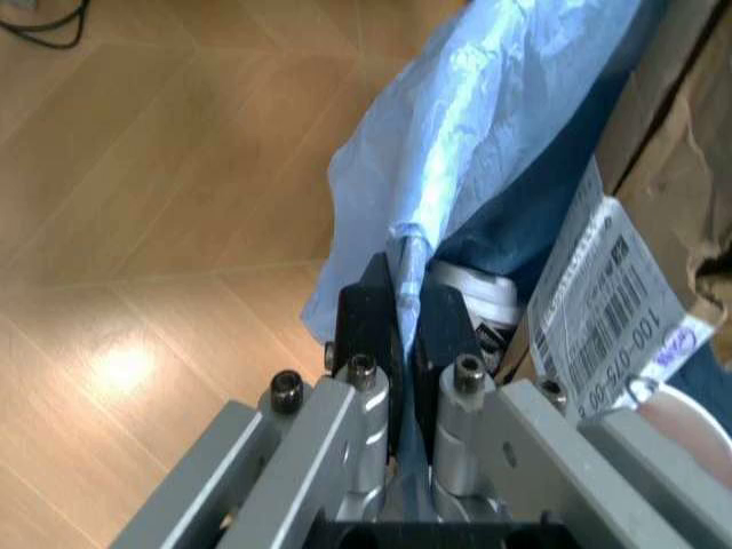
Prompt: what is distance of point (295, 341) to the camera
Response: 81.8 cm

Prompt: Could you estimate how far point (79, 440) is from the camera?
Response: 67.8 cm

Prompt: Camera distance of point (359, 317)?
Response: 9.7 cm

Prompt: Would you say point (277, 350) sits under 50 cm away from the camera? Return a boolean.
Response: false

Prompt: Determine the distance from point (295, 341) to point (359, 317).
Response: 74.3 cm

